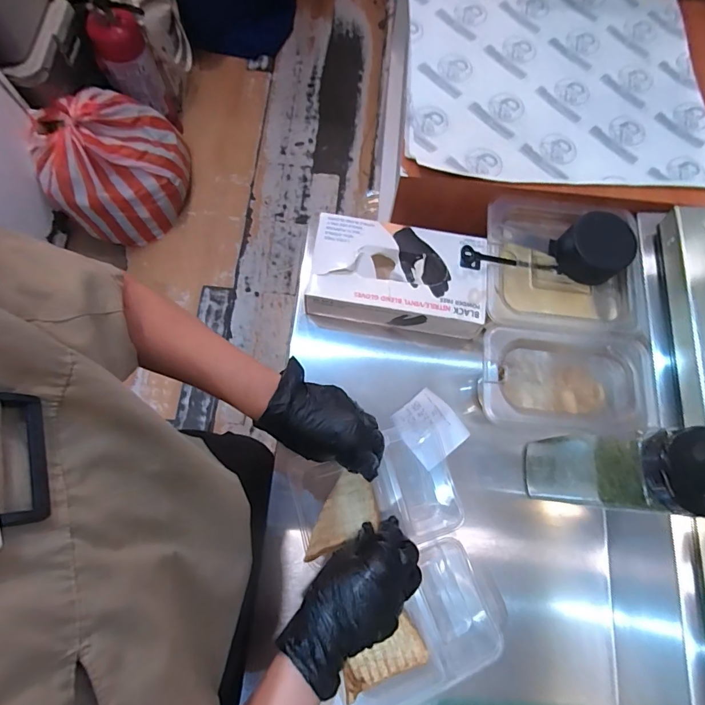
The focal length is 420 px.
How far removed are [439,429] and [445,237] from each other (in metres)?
0.231

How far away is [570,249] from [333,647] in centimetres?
44.5

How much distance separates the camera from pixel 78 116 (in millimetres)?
1179

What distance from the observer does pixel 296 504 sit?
47.5 cm

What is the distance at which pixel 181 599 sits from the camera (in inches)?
9.57

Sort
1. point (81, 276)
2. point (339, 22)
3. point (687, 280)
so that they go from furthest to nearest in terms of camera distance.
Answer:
point (339, 22)
point (687, 280)
point (81, 276)

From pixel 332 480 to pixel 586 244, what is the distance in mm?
380

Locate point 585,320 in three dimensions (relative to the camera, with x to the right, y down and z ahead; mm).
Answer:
(250, -34, 450)

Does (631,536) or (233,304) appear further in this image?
(233,304)

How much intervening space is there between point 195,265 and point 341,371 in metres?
1.062

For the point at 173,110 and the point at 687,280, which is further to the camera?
the point at 173,110

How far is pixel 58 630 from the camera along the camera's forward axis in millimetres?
170

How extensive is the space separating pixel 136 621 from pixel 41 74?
1.497 m

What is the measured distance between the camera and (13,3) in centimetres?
107.7

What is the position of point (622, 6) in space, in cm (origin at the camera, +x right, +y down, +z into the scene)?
(35.6, -45.7, 55.4)

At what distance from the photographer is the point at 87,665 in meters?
0.176

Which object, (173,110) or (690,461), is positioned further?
(173,110)

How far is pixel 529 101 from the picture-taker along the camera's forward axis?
1.654 ft

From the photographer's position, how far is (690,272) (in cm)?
41.6

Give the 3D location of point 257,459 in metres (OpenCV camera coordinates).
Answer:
(-0.187, 0.209, 0.824)

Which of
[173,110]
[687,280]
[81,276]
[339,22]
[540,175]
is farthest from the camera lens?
[339,22]

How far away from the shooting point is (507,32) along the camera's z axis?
1.749 feet

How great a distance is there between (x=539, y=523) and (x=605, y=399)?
0.178 meters
